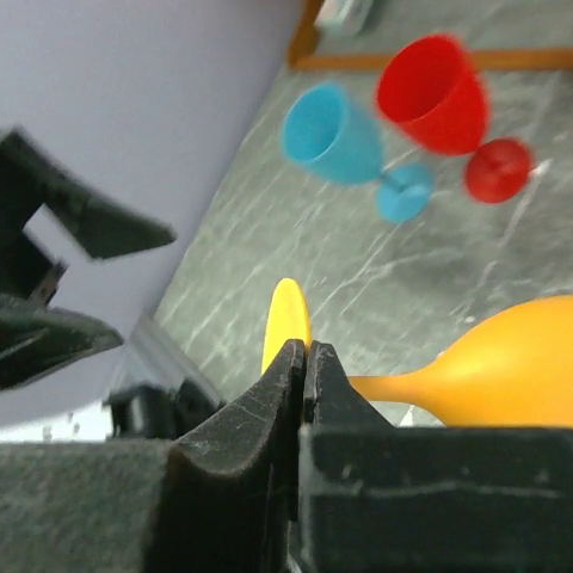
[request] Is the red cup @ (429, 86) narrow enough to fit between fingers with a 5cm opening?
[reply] no
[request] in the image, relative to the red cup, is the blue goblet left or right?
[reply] left
